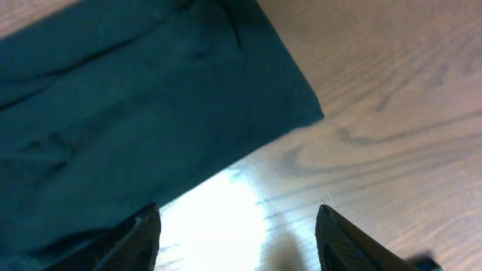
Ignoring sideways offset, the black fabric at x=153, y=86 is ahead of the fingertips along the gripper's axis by 21cm.
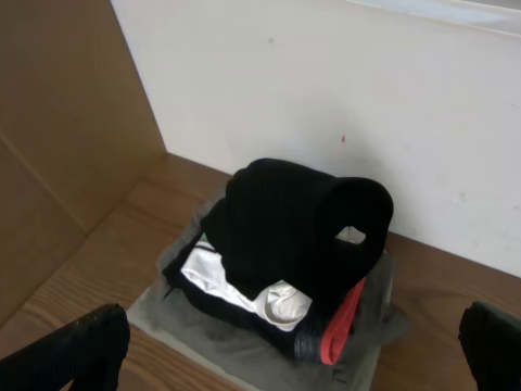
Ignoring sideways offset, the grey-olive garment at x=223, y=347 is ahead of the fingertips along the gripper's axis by 24cm.
